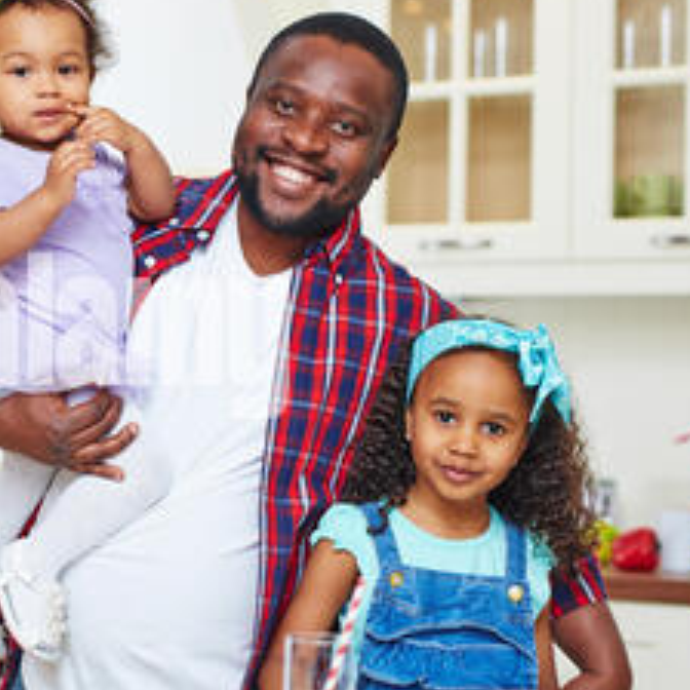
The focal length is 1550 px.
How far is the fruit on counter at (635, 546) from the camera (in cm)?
286.5
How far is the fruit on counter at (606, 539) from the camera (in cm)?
293.8
